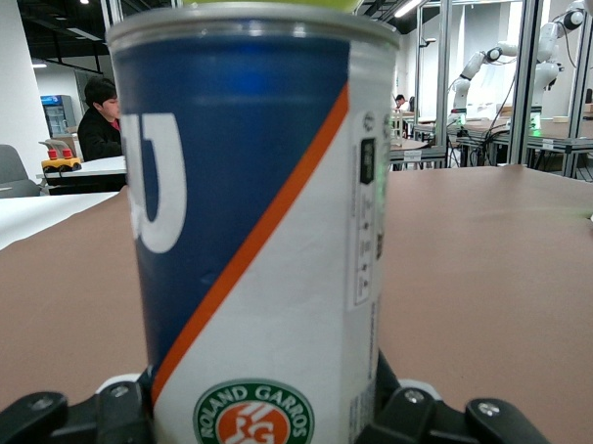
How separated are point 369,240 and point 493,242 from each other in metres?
0.523

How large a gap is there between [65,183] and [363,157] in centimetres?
199.6

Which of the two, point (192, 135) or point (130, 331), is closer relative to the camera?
point (192, 135)

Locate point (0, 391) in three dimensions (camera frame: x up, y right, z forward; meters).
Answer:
(-0.130, -0.227, 0.290)

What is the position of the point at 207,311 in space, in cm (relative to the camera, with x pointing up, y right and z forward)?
(-2.0, -2.0, 8.5)

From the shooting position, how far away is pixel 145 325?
0.338ft

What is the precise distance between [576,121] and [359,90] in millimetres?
2254

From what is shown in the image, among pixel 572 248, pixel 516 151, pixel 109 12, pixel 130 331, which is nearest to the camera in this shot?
pixel 130 331

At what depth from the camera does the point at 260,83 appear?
0.238 ft

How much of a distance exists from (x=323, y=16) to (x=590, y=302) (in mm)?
423

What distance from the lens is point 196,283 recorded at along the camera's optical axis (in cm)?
8.5

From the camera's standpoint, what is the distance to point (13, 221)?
837 mm

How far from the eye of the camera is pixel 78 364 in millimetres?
317

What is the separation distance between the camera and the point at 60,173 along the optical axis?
1.729 meters

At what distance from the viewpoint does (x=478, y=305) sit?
374mm

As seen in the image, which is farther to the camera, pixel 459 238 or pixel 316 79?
pixel 459 238

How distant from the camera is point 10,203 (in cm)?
104.9

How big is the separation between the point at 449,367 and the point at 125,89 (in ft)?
0.962

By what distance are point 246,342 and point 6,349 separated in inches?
14.71

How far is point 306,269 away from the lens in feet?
0.273

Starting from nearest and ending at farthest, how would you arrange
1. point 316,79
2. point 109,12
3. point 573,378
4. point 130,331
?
1. point 316,79
2. point 573,378
3. point 130,331
4. point 109,12

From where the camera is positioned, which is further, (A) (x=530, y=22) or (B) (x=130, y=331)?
(A) (x=530, y=22)

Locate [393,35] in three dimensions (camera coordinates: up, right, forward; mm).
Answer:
(42, 22, 84)
